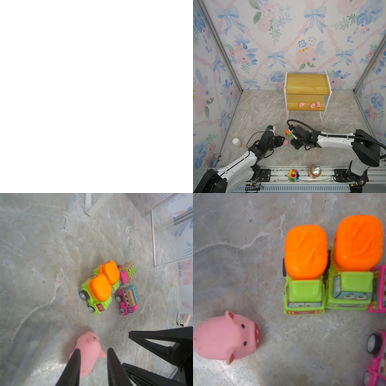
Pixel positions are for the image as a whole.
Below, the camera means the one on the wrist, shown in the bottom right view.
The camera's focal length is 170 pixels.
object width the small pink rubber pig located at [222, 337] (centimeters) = 3
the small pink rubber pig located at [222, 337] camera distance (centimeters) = 11
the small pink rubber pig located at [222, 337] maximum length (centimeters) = 5
